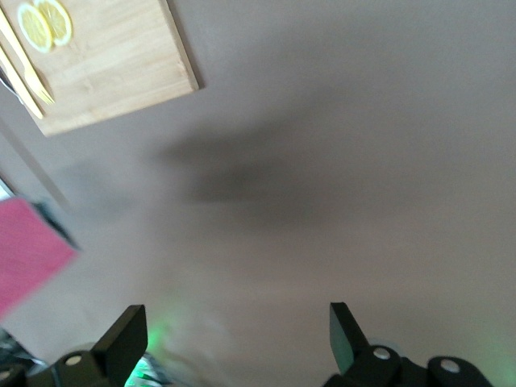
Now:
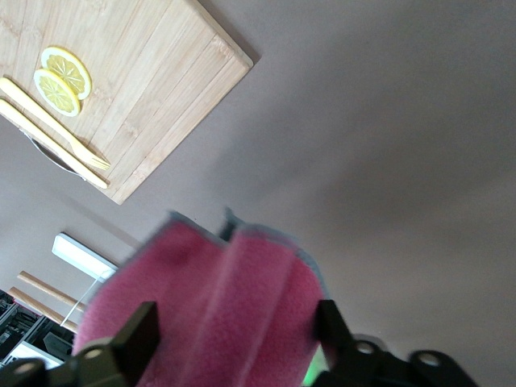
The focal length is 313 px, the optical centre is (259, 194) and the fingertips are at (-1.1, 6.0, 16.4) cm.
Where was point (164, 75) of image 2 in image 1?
[133, 64]
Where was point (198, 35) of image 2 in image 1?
[169, 55]
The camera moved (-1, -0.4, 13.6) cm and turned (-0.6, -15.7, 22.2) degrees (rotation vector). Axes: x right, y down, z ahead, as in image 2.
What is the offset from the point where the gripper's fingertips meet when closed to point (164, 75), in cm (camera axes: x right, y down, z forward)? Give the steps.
In image 1: (133, 64)
Lens distortion: small
Without the rotation = (133, 64) rotated by (0.6, 15.7, -22.2) degrees = (187, 108)
Disparity in y = 108 - 75 = 33 px
Pixels from centre = 108 - 194 = -86 px
Depth = (focal length * move down - pixels from centre * move ahead) / disparity = (313 * (-0.4) - (-86) * 13.6) / 33 = (-125.2 - (-1169.6)) / 33 = 1044.4 / 33 = 31.6 cm
Right of the camera ≈ -9.7 cm
Down from the camera ≈ -12.1 cm
From the fingertips = (right, down, depth) - fingertips = (-9.7, -12.1, 31.6) - (-1.1, 6.0, 16.4) = (-8.6, -18.1, 15.2) cm
If I closed now, would that point be between the fingertips? no
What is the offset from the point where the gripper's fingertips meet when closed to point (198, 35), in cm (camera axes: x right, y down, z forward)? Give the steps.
In image 1: (169, 55)
Lens distortion: small
Without the rotation = (169, 55) rotated by (0.6, 15.7, -22.2) degrees = (212, 86)
Disparity in y = 86 - 35 = 51 px
Pixels from centre = 86 - 194 = -108 px
Depth = (focal length * move down - pixels from centre * move ahead) / disparity = (313 * (-0.4) - (-108) * 13.6) / 51 = (-125.2 - (-1468.8)) / 51 = 1343.6 / 51 = 26.3 cm
Right of the camera ≈ -5.2 cm
Down from the camera ≈ -13.5 cm
From the fingertips = (right, down, depth) - fingertips = (-5.2, -13.5, 26.3) - (-1.1, 6.0, 16.4) = (-4.1, -19.5, 9.9) cm
If I closed now, would that point be between the fingertips? no
